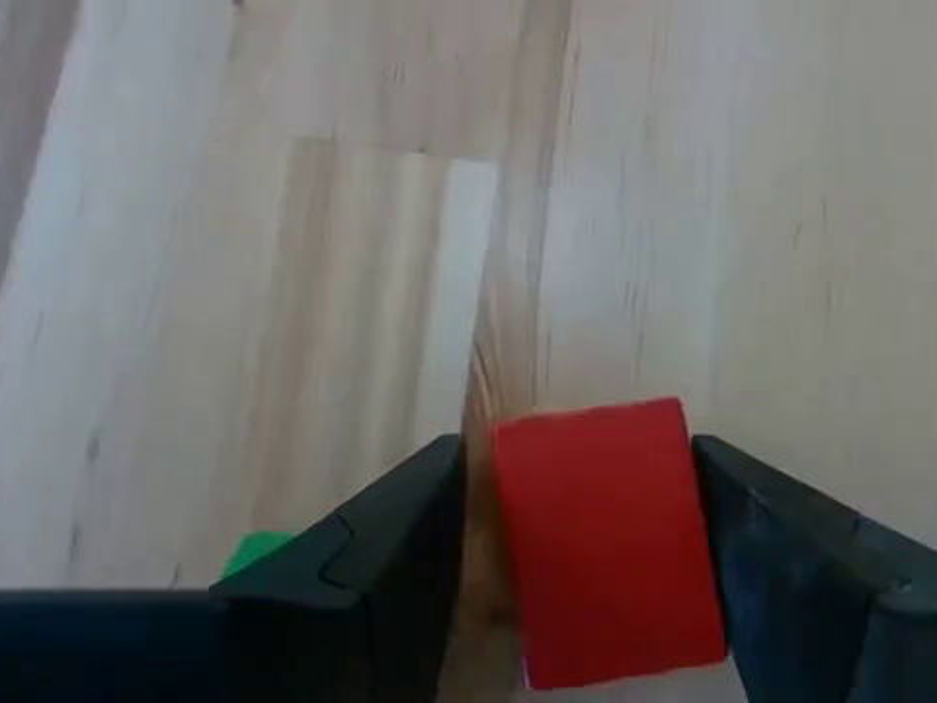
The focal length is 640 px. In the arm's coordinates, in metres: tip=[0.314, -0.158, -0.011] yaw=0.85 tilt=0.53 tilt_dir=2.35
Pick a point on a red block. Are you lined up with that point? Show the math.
Red block: pixel (604, 537)
Spot straight below the gripper: (583, 467)
Error right in the picture ≈ 0.000 m
Error up in the picture ≈ -0.011 m
Picture right, in the arm's axes = (cos(yaw), sin(yaw)) = (cos(0.85), sin(0.85)) = (0.660, 0.751)
Picture up, in the arm's axes = (-sin(yaw), cos(yaw)) = (-0.751, 0.660)
Move = error right × picture right + error up × picture up = 0.000 × (0.660, 0.751) + (-0.011) × (-0.751, 0.660) = (0.008, -0.007) m
Target = tip + move = (0.314, -0.158) + (0.008, -0.007) = (0.322, -0.165) m
Distance to move = √(0.008² + (-0.007)²) = 0.011 m
Lined up (within 0.02 m)? 0.011 < 0.02, so yes
